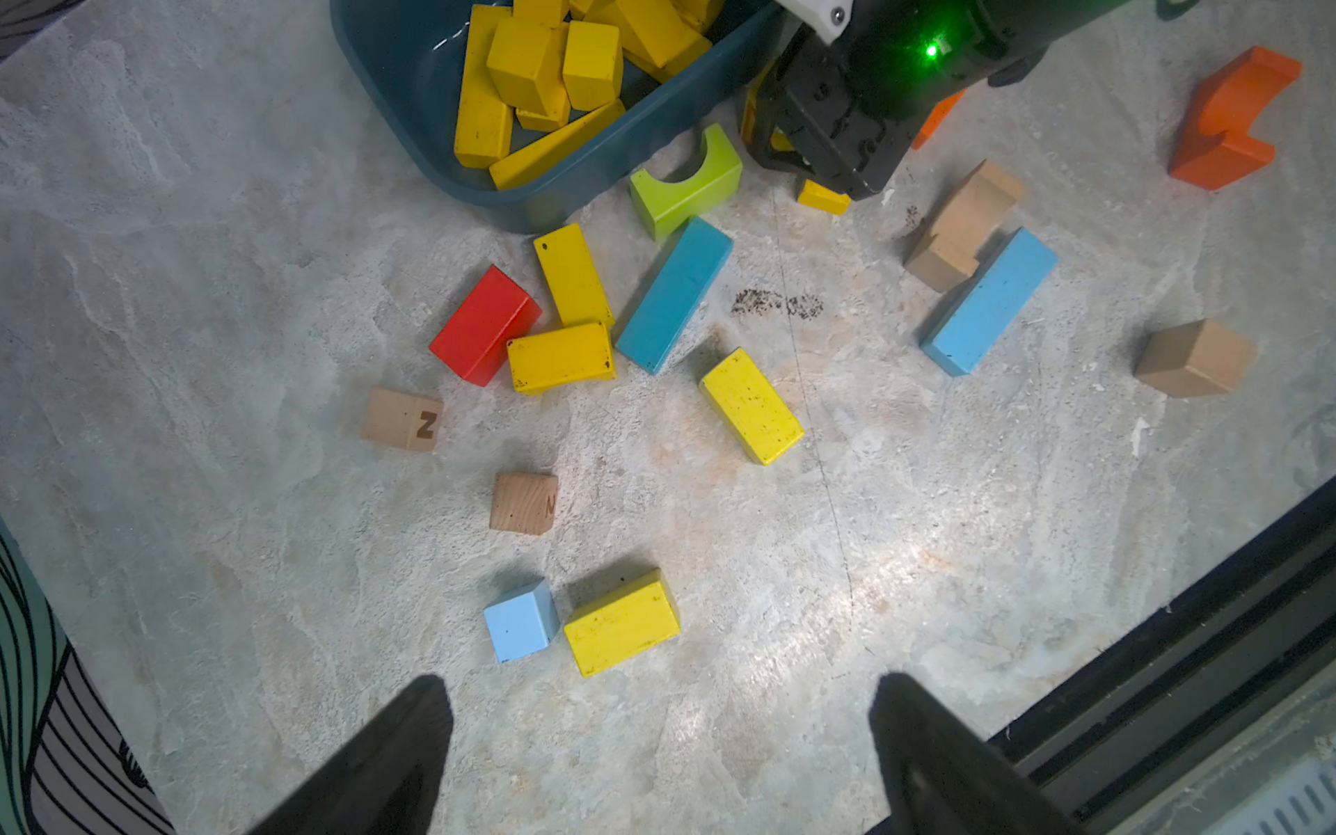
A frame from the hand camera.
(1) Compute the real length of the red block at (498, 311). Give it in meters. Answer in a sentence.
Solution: Lengthwise, the red block at (498, 311) comes in at around 0.057 m.
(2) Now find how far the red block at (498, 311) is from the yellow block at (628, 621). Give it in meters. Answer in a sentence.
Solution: The actual distance between the yellow block at (628, 621) and the red block at (498, 311) is close to 0.177 m.
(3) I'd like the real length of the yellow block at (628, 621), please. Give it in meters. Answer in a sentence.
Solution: The real-world length of the yellow block at (628, 621) comes to approximately 0.060 m.
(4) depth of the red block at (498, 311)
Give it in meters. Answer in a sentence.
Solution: The red block at (498, 311) has a depth from the camera of 0.265 m.
